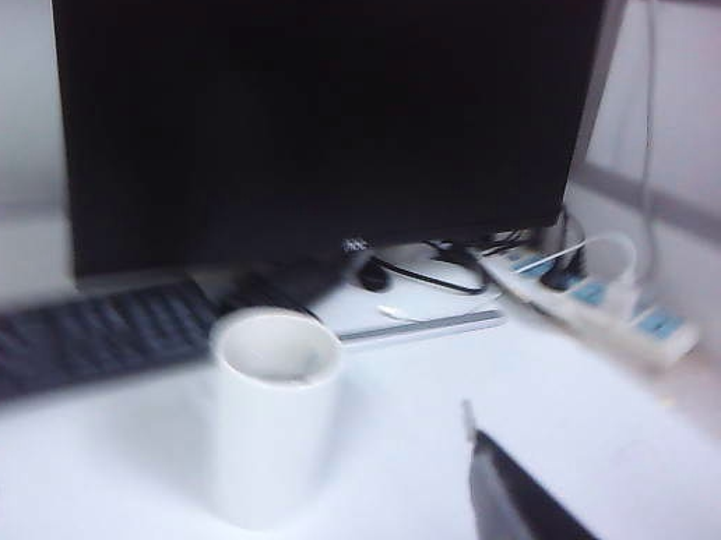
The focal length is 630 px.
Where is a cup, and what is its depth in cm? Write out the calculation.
Pixel: (278, 357)
Edge pixels: (214, 417), (333, 417)
Apparent size = 333 - 214 = 119 px
Real size ≈ 7.5 cm
Depth = focal length × real size / apparent size = 630 × 7.5 / 119 = 39.7 cm
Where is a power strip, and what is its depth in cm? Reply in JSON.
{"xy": [651, 334], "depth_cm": 75.3}
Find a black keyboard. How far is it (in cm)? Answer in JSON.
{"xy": [4, 355], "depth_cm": 52.6}
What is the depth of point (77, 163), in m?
0.497
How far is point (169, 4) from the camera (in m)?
0.476
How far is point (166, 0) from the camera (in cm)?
47.3
